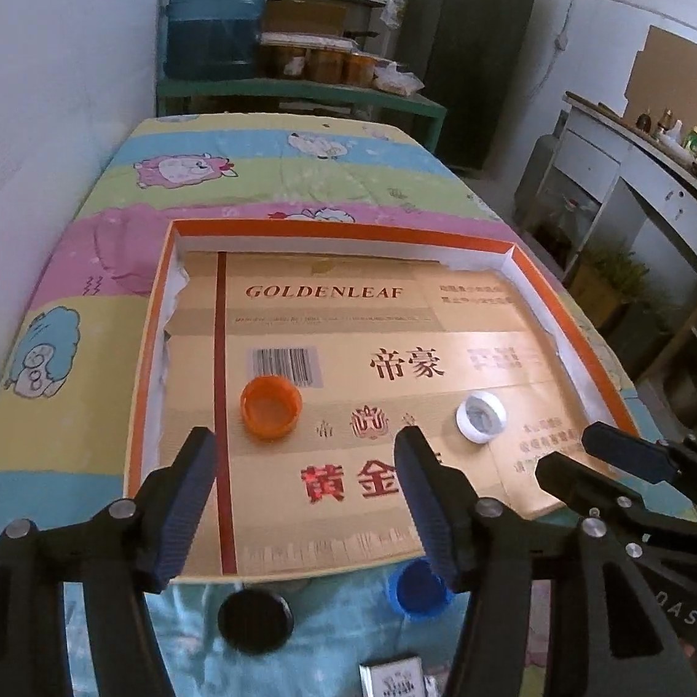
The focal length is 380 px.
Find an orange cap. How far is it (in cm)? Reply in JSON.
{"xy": [269, 407], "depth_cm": 18.9}
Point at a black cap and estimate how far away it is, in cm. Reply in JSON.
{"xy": [255, 623], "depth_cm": 11.7}
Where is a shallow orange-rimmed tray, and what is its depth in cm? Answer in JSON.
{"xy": [148, 372], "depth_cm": 17.6}
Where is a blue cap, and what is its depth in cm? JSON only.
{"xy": [419, 589], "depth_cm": 13.6}
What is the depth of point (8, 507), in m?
0.129
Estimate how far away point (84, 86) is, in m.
0.311
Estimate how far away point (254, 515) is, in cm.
15.7
